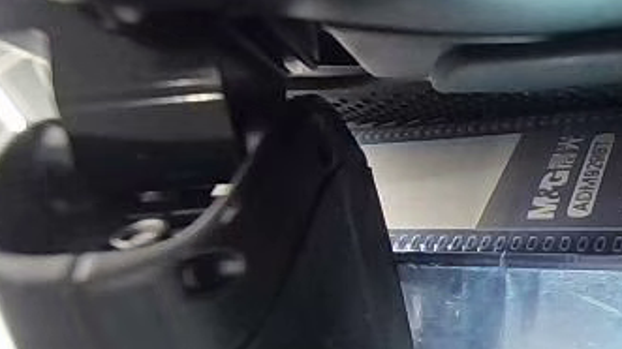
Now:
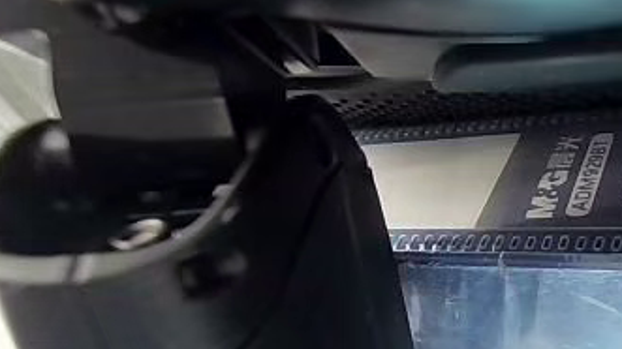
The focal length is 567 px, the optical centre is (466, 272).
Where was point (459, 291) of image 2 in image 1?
moved
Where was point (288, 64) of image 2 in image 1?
on the gripper
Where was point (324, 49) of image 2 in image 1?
on the gripper
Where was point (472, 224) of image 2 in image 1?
moved
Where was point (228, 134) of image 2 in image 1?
on the gripper
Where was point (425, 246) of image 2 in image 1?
moved
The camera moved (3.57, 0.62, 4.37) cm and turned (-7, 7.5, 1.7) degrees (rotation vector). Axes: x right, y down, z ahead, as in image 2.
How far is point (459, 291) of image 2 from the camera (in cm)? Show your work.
Match in image 1: it moved, so can't triangulate
Depth ≈ 8.9 cm
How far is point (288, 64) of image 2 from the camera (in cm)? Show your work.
Match in image 1: it moves with the camera, so can't triangulate
Depth ≈ 6.2 cm
